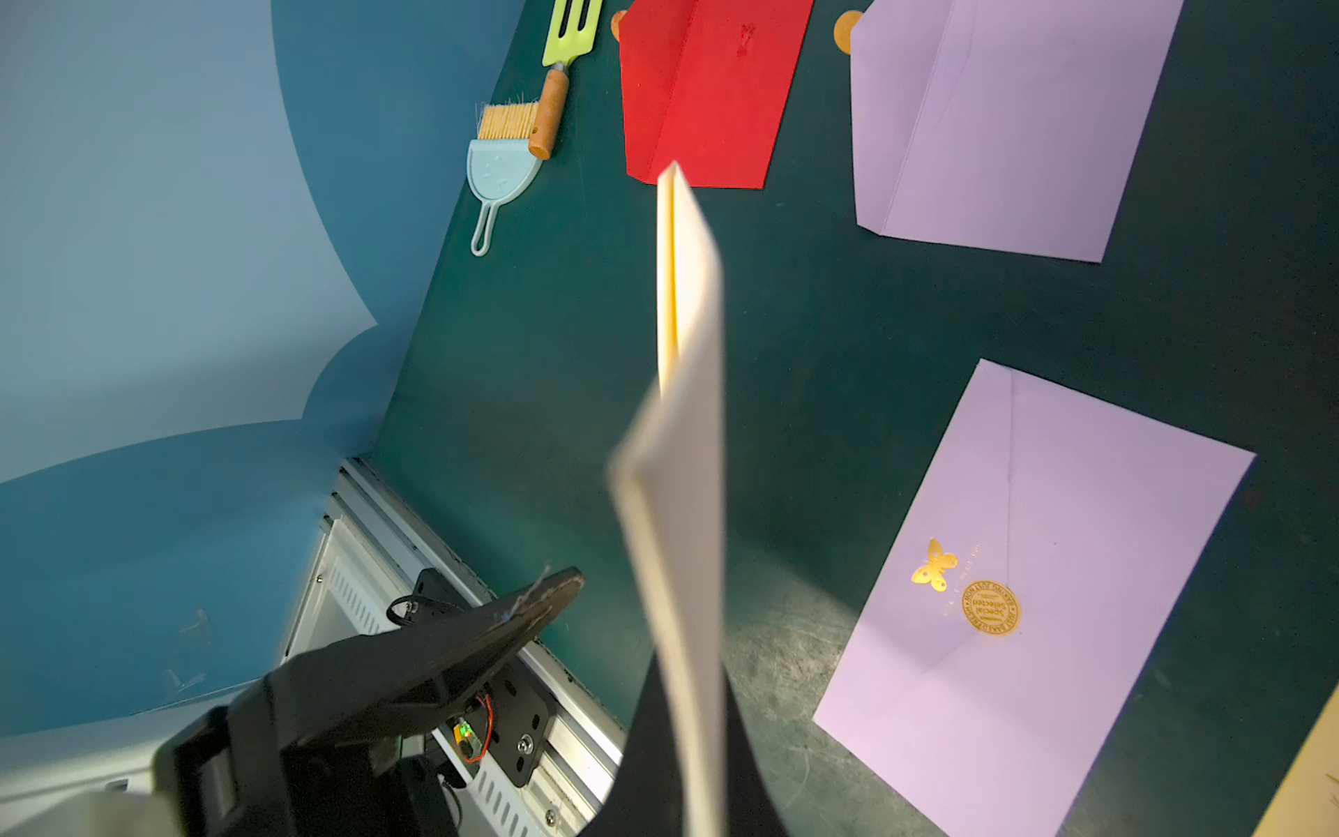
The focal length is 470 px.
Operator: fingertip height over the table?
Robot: I'd estimate 22.3 cm.
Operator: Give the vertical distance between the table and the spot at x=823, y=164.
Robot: It's 0.0 cm up.
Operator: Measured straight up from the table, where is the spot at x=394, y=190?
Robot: It's 5.6 cm up.
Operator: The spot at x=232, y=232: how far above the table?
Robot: It's 16.7 cm up.
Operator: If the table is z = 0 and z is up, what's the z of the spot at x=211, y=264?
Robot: Its height is 17.4 cm.
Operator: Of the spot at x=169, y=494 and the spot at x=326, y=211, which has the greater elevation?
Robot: The spot at x=169, y=494 is higher.
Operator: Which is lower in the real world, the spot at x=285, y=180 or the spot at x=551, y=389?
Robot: It's the spot at x=551, y=389.
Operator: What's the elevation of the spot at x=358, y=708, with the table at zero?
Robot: Its height is 24.2 cm.
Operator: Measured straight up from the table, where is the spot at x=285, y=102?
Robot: It's 16.1 cm up.
